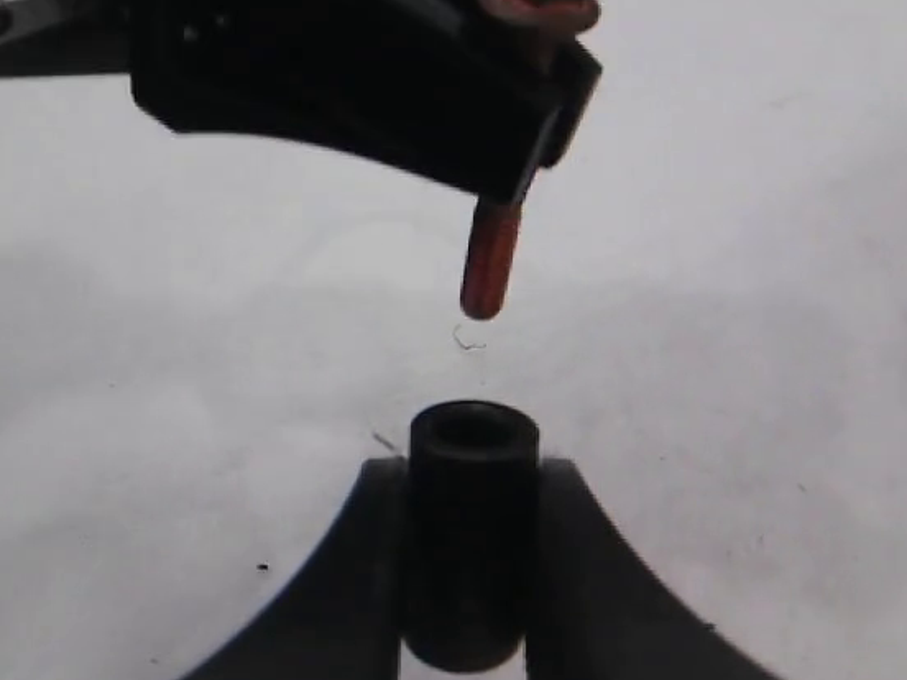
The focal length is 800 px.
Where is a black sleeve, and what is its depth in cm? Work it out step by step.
Position in the image: (472, 552)
Edges: (464, 673), (474, 402)
Size in the image = √((474 − 464)² + (673 − 402)²) = 271 px
True size ≈ 3.4 cm
Depth = focal length × true size / size in the image = 800 × 3.4 / 271 = 10.0 cm
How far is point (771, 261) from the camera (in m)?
0.348
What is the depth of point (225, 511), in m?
0.295
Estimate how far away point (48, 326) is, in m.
0.368
